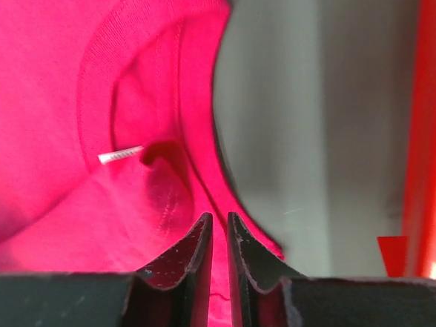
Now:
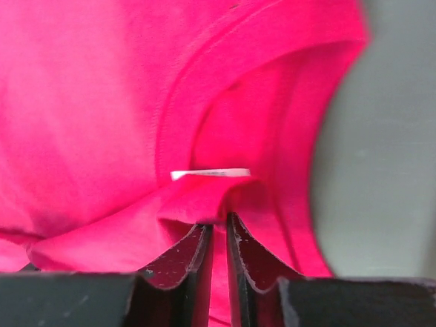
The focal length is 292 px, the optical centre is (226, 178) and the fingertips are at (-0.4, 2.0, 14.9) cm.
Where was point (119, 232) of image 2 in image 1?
[61, 224]
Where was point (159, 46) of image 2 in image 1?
[59, 36]
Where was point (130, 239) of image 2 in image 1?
[73, 228]
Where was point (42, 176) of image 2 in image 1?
out of view
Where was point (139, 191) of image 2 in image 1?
[72, 181]
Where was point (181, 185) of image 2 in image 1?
[107, 165]
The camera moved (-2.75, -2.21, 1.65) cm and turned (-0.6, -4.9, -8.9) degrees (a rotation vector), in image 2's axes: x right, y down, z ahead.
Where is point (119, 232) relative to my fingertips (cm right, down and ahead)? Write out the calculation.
Match in image 1: (61, 224)
Lens distortion: small
With the camera's turn undone = (61, 224) rotated by (0.6, 4.9, 8.9) degrees = (88, 196)
Shift in y = 196 - 232 = -36 px
Pixels from centre = 196 - 178 = 18 px
Depth = (focal length · move down - pixels from centre · move ahead) / shift = (292 · (-2.21) - 18 · 1.65) / (-36) = (-645.32 - 29.7) / (-36) = -675.02 / (-36) = 18.8 cm
Right of the camera = (x - centre x) · depth / focal length = (119 - 226) · 18.8 / 292 = -6.9 cm
Down from the camera = (y - centre y) · depth / focal length = (232 - 178) · 18.8 / 292 = 3.5 cm
From the fingertips = (right, down, depth) - fingertips = (-6.9, 3.5, 18.8) - (-0.4, 2.0, 14.9) = (-6.5, 1.5, 3.9) cm
Between the fingers? no
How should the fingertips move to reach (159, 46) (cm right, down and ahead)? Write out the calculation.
Match in image 1: (59, 36)
Lens distortion: small
With the camera's turn undone = (59, 36) rotated by (0.6, 4.9, 8.9) degrees = (113, 17)
Shift in x = 113 - 159 = -46 px
Pixels from centre = 113 - 226 = -113 px
Depth = (focal length · move right - pixels from centre · move ahead) / shift = (292 · (-2.75) - (-113) · 1.65) / (-46) = (-803 - (-186.45)) / (-46) = -616.55 / (-46) = 13.4 cm
Right of the camera = (x - centre x) · depth / focal length = (159 - 226) · 13.4 / 292 = -3.1 cm
Down from the camera = (y - centre y) · depth / focal length = (46 - 178) · 13.4 / 292 = -6.1 cm
From the fingertips = (right, down, depth) - fingertips = (-3.1, -6.1, 13.4) - (-0.4, 2.0, 14.9) = (-2.7, -8.1, -1.5) cm
Between the fingers? no
